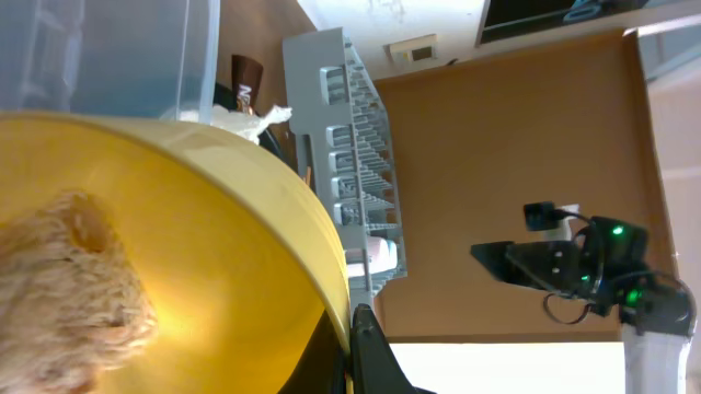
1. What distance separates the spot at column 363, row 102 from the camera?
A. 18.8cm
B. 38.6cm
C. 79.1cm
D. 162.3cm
C
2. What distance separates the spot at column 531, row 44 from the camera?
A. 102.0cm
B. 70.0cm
A
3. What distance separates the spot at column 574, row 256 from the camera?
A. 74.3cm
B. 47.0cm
B
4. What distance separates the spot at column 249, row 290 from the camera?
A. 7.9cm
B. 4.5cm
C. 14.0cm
C
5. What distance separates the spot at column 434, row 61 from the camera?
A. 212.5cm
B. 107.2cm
B
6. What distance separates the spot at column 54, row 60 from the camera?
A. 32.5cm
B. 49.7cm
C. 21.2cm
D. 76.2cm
C
